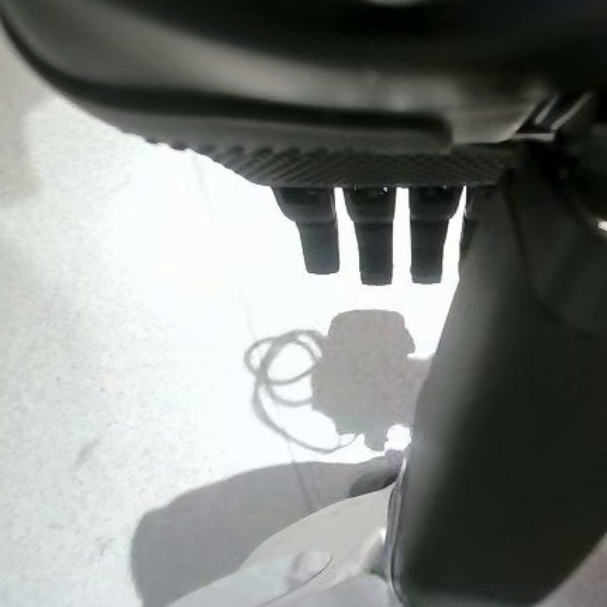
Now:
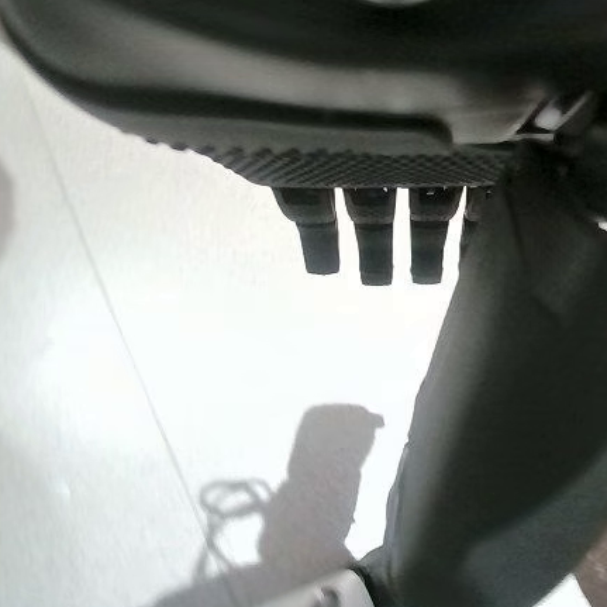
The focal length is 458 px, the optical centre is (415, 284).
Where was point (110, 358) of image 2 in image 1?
[190, 205]
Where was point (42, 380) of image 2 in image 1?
[121, 217]
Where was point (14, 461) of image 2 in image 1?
[90, 293]
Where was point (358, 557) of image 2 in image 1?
hidden
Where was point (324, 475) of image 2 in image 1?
[399, 369]
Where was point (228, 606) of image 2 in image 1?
[288, 478]
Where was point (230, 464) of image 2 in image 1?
[302, 338]
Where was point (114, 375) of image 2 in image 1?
[193, 224]
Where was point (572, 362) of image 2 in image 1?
on the gripper
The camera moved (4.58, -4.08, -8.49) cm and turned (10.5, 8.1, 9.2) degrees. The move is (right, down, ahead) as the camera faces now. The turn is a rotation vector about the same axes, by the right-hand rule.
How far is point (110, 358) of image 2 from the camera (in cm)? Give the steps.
In image 1: (190, 205)
Lens distortion: small
With the camera's turn undone = (190, 205) rotated by (-10.5, -8.1, -9.2) degrees = (101, 332)
Parallax in y = 332 − 358 = -26 px
Pixels from centre = 332 − 284 = 48 px
Depth = (focal length × move down − pixels from centre × move ahead) / parallax = (458 × (-4.08) − 48 × (-8.49)) / (-26) = (-1868.64 − (-407.52)) / (-26) = -1461.12 / (-26) = 56.2 cm
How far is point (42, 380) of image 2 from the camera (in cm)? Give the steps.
In image 1: (121, 217)
Lens distortion: small
With the camera's turn undone = (121, 217) rotated by (-10.5, -8.1, -9.2) degrees = (19, 357)
Parallax in x = 19 − 42 = -23 px
Pixels from centre = 19 − 415 = -396 px
Depth = (focal length × move right − pixels from centre × move ahead) / parallax = (458 × 4.58 − (-396) × (-8.49)) / (-23) = (2097.64 − 3362.04) / (-23) = -1264.4 / (-23) = 55.0 cm
